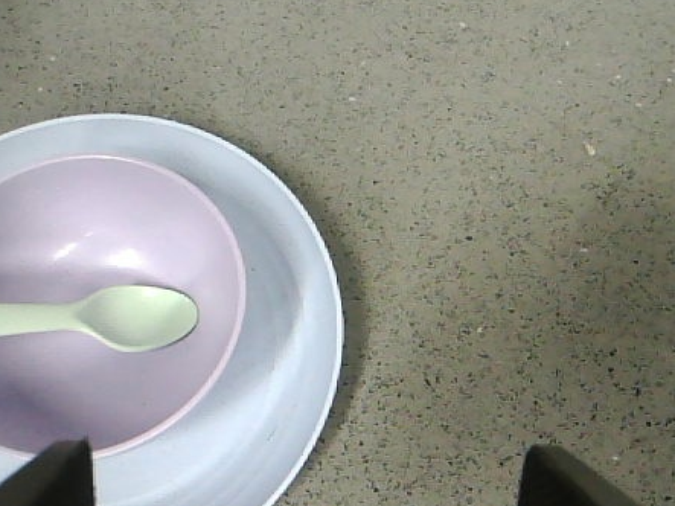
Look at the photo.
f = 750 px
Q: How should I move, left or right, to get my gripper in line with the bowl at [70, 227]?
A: left
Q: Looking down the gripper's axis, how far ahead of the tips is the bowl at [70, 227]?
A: approximately 238 mm
